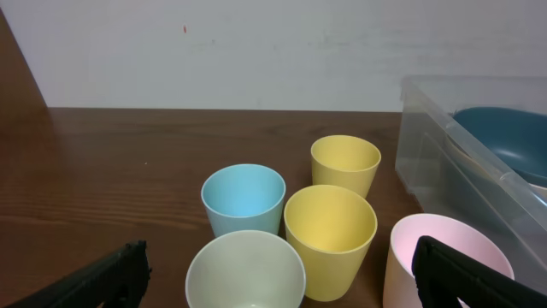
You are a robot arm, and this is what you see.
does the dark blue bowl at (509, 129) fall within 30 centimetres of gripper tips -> no
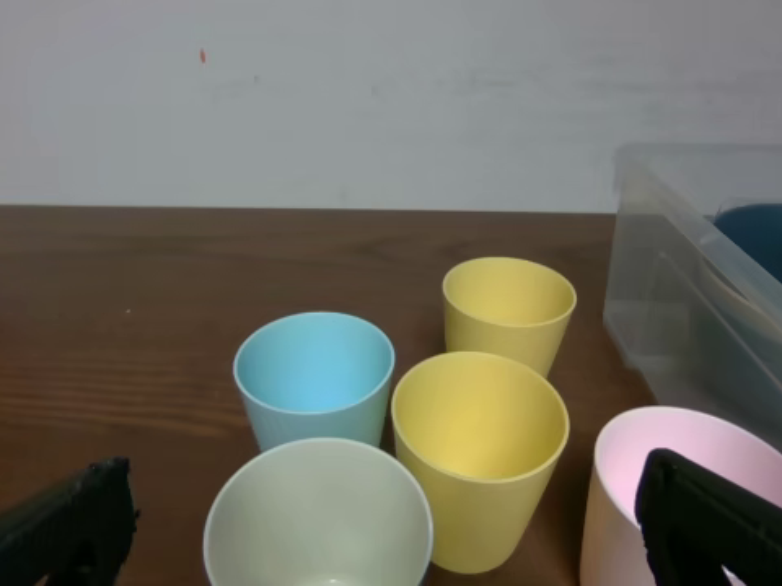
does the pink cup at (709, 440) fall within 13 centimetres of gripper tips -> no
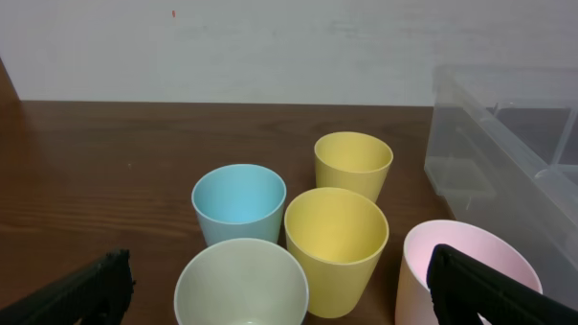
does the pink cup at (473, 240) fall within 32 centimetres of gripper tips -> yes
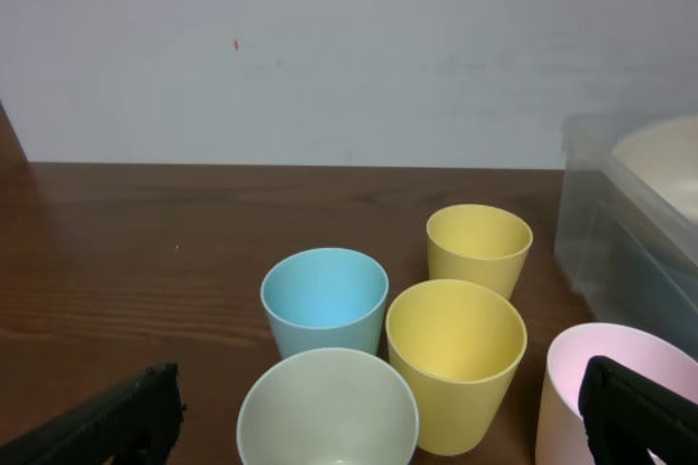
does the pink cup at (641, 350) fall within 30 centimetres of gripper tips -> yes
